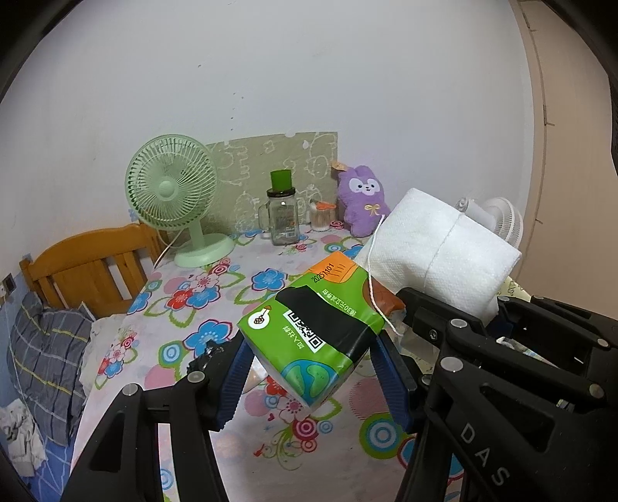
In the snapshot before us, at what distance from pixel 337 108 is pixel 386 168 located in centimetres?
24.7

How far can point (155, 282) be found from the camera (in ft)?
1.594

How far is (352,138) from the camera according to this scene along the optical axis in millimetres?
630

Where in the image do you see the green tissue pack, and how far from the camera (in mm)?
[313,332], 104 mm

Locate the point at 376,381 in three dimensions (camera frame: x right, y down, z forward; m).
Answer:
(0.080, 0.139, 0.265)

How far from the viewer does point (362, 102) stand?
57.4 cm

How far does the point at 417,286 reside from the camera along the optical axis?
11.0 centimetres

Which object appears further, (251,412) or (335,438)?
(251,412)

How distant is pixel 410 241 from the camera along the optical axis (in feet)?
0.373

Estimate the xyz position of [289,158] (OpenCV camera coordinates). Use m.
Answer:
(-0.064, -0.322, 0.633)

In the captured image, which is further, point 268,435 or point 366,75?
point 366,75

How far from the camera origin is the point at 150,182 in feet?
1.237

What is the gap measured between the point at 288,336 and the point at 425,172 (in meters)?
0.833

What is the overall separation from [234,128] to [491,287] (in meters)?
0.687

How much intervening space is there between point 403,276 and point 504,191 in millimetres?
1185

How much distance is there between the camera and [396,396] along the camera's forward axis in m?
0.074

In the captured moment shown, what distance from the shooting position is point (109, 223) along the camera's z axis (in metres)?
0.576

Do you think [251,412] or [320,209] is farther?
[320,209]
